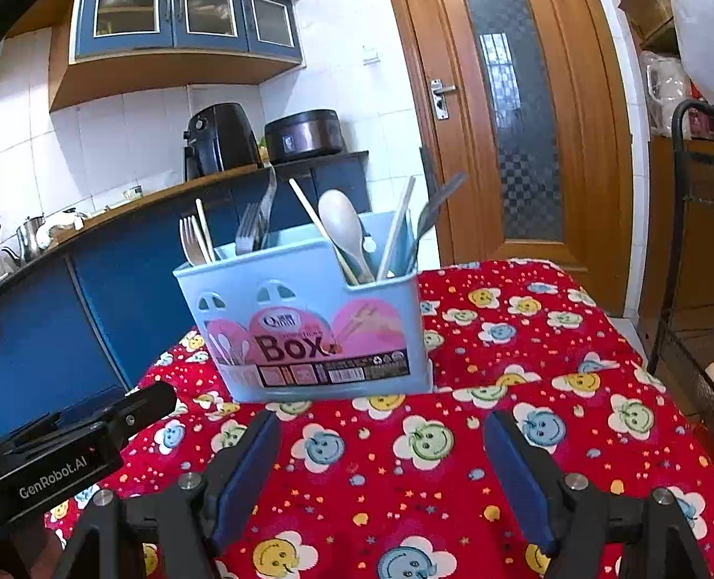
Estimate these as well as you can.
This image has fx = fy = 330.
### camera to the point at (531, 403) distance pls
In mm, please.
188mm

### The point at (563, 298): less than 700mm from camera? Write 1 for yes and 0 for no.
1

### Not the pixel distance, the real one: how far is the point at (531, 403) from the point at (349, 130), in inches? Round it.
58in

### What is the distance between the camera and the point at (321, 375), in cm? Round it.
25cm

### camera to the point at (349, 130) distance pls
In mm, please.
1400mm

